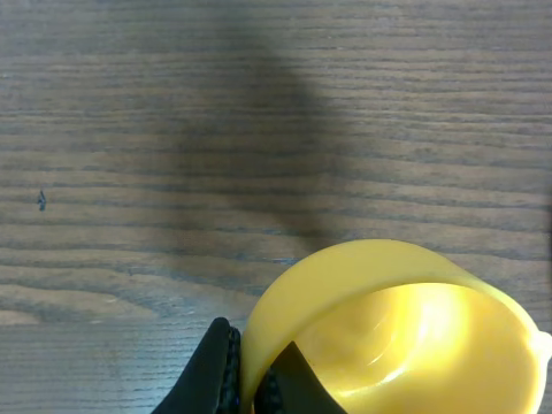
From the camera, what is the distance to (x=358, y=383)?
0.11 metres

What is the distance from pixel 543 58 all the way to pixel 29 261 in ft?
0.97

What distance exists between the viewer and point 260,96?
200mm

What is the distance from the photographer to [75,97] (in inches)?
7.53

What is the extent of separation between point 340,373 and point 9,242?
6.78 inches

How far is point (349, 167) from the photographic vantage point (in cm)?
20.0

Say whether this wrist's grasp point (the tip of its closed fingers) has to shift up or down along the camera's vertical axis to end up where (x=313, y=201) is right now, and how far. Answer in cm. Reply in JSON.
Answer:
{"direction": "up", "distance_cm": 3.7}

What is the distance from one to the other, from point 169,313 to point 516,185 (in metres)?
0.19

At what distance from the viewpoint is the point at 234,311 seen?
0.19m

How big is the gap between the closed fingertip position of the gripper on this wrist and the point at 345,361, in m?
0.03

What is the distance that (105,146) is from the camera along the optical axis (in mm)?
189

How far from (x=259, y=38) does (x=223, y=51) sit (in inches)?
0.82

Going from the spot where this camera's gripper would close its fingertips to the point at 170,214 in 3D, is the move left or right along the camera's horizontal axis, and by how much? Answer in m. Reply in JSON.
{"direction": "left", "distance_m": 0.046}

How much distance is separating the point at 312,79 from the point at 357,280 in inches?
5.90

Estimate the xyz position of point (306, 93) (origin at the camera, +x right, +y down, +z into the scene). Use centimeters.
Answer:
(1.6, -6.1, 20.3)

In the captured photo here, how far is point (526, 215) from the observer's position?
20.6cm

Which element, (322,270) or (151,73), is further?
(151,73)

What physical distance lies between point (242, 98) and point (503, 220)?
152mm

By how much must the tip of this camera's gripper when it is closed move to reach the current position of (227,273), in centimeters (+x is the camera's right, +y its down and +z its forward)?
(-1.6, -0.1, 9.3)

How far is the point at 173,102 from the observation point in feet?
0.64

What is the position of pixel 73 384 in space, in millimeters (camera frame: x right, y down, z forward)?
(-99, 87, 174)

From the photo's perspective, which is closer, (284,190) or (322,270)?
(322,270)

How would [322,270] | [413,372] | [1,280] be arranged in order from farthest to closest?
[1,280]
[413,372]
[322,270]

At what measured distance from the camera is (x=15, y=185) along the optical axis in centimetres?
18.3

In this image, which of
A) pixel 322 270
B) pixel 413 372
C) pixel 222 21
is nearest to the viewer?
pixel 322 270

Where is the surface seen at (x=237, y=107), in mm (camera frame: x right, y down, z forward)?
(-21, -53, 199)
